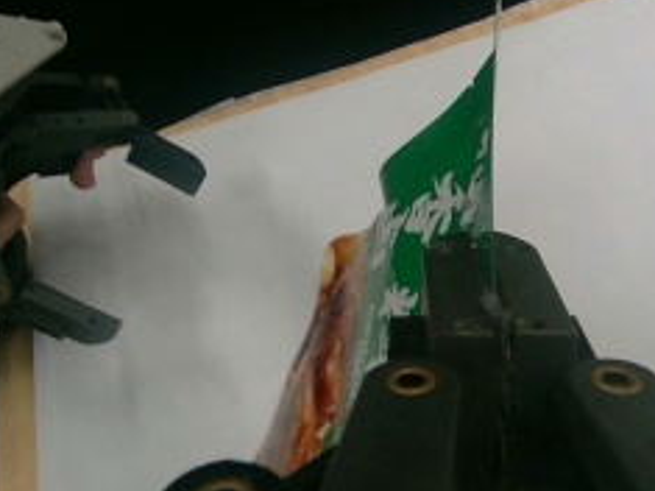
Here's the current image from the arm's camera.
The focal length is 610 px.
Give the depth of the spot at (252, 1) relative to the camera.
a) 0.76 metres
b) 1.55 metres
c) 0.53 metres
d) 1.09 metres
d
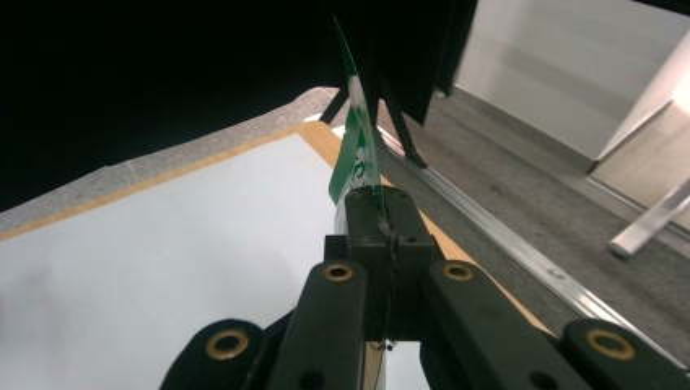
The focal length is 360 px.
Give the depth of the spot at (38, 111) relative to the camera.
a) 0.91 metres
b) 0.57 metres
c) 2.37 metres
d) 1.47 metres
a
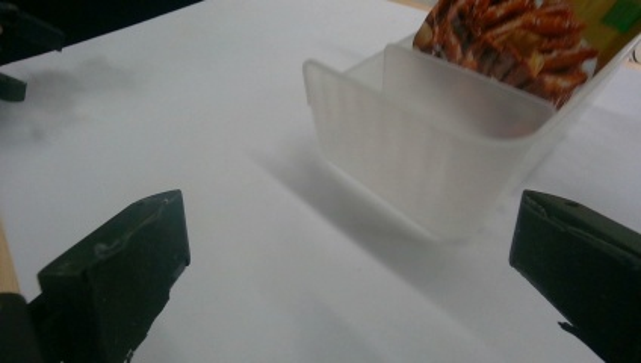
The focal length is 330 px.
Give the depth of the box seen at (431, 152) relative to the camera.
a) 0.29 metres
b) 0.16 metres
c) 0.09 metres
b
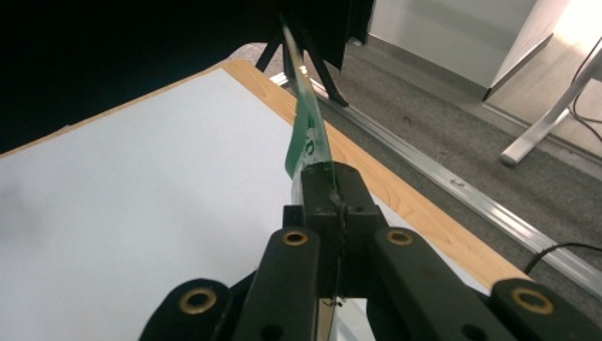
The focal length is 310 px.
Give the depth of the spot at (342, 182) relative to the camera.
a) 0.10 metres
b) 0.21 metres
a
